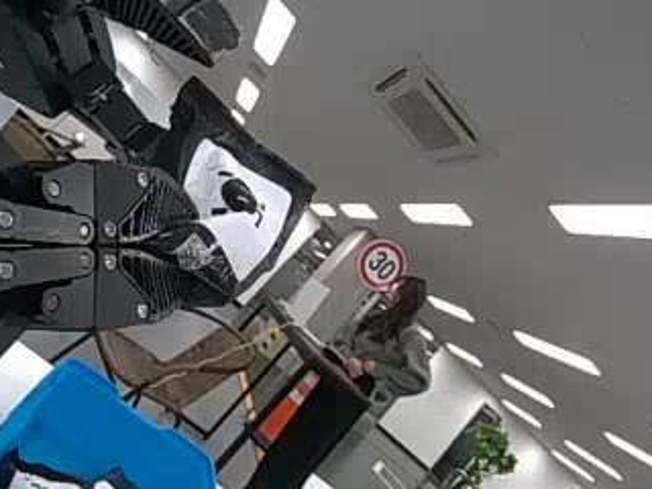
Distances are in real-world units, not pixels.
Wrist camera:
The spot at <461, 227> and the spot at <614, 45> are 2.50m apart.
Relative to the camera, the spot at <614, 45> sits at a depth of 1.91m.
The Euclidean distance from the spot at <465, 119> to the spot at <420, 428> measures 6.20m.
The spot at <408, 43> lies at roughly 2.88m from the camera.
